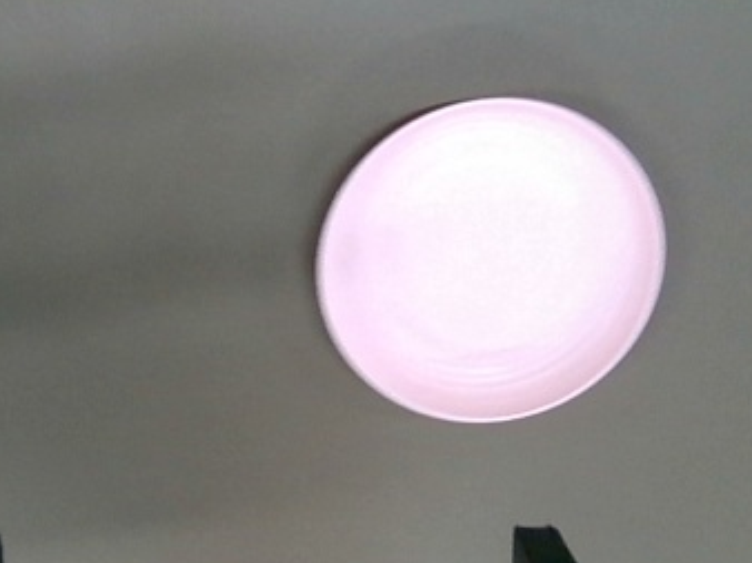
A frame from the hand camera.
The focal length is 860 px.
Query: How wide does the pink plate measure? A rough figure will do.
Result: 20 centimetres
